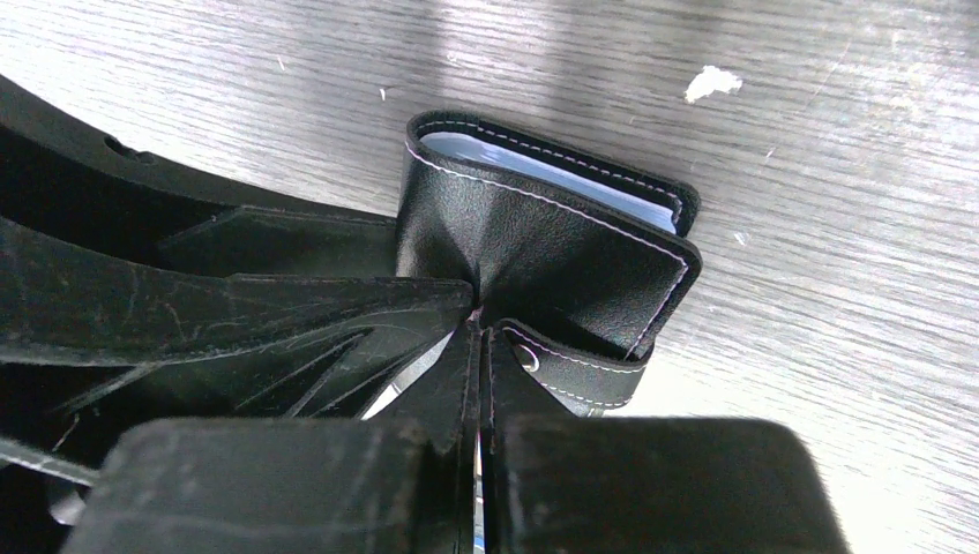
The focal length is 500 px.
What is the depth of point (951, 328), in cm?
11.1
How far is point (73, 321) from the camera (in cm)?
6.3
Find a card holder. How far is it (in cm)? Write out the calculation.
Location: (531, 218)
Edge pixels: (398, 219), (671, 312)
Apparent size = sqrt((671 - 398)^2 + (312 - 219)^2) = 288 px
Actual size: about 7.5 cm
Distance = focal length * actual size / apparent size = 500 * 7.5 / 288 = 13.0 cm
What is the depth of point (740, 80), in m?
0.100
